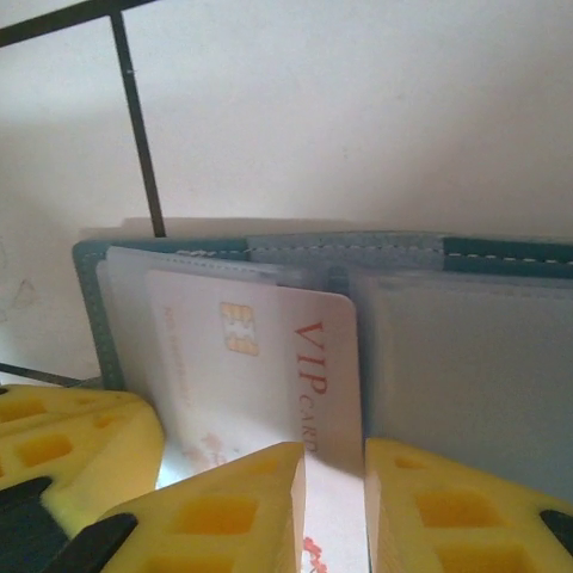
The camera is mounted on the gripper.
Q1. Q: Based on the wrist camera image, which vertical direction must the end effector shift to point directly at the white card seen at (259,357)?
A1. up

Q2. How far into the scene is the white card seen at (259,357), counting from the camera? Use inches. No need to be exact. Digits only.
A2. 4

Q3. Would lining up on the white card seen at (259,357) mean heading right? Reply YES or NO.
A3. NO

